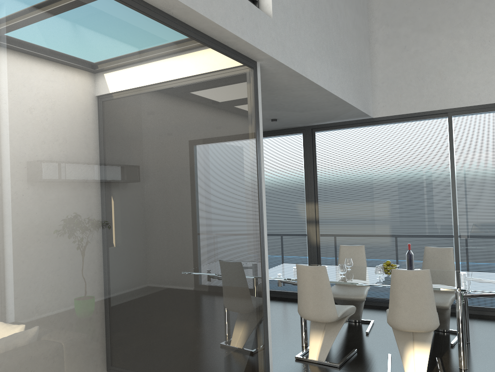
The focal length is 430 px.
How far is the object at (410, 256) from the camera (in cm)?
463.3
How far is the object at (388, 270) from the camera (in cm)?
460.5
